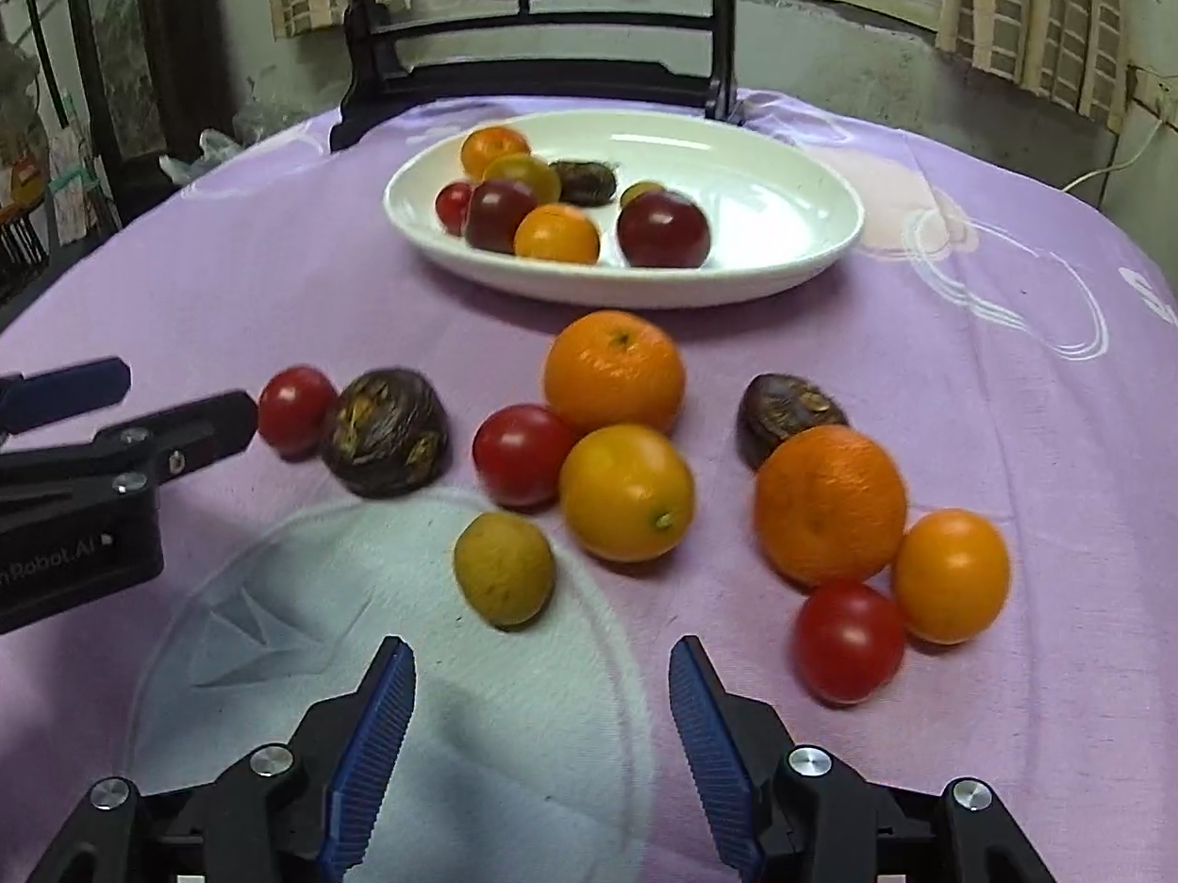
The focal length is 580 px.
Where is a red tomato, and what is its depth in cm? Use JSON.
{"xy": [847, 632], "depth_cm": 12.2}
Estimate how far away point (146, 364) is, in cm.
25.3
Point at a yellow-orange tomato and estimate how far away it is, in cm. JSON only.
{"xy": [626, 487], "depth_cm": 14.4}
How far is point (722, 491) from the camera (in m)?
0.178
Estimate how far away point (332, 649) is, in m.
0.153
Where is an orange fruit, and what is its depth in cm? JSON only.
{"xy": [831, 495], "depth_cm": 13.3}
